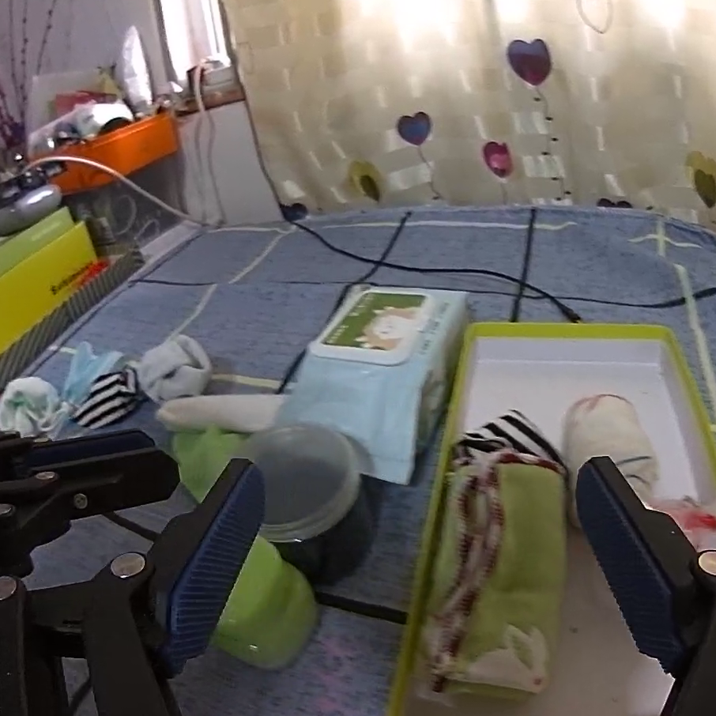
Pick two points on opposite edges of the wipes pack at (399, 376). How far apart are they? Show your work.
Physical size: about 8.7 cm
Endpoints: (318, 337), (446, 398)
Size in the image = sqrt((446 - 318)^2 + (398 - 337)^2) = 142 px
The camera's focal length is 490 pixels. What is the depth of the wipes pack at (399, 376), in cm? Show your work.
Distance = focal length * physical size / size in the image = 490 * 8.7 / 142 = 30.0 cm
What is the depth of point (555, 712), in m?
0.157
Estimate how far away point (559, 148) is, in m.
0.594
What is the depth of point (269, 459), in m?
0.234
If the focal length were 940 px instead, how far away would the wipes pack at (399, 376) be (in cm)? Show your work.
Distance = focal length * physical size / size in the image = 940 * 8.7 / 142 = 57.6 cm
